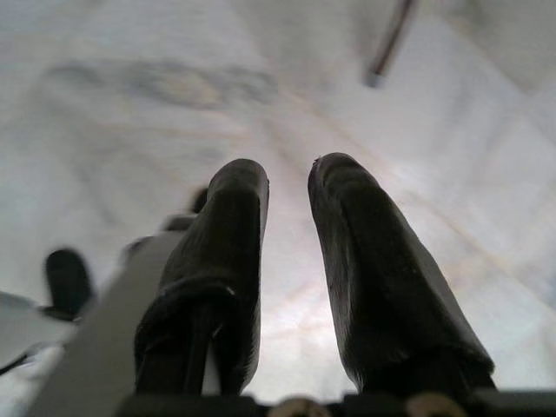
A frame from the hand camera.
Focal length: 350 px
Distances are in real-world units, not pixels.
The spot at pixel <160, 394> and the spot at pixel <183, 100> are 59 cm apart.
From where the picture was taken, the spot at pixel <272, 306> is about 64 cm away.
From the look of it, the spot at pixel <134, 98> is 59 cm from the camera.
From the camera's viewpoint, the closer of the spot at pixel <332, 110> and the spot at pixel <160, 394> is the spot at pixel <160, 394>.
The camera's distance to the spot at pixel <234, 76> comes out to 60 cm.
